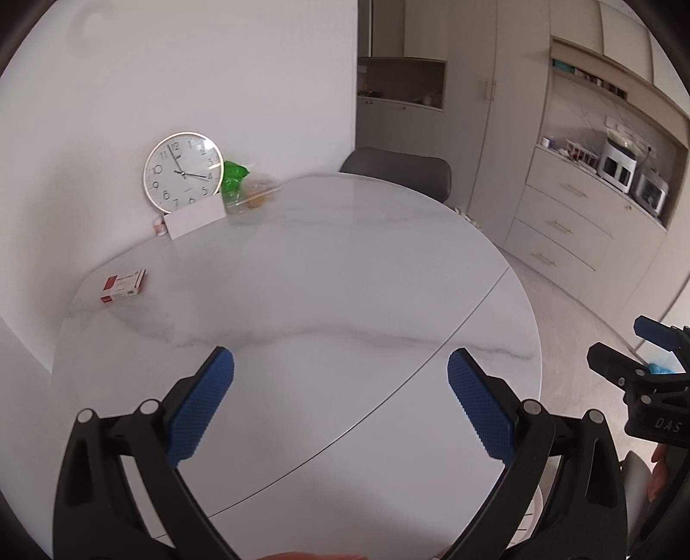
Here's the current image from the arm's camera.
* **nearest to cam (point 272,148|point 369,486):** point 369,486
* **point 288,318 depth estimate:** 48.5cm
* **estimated depth of point 135,327:** 44.4cm
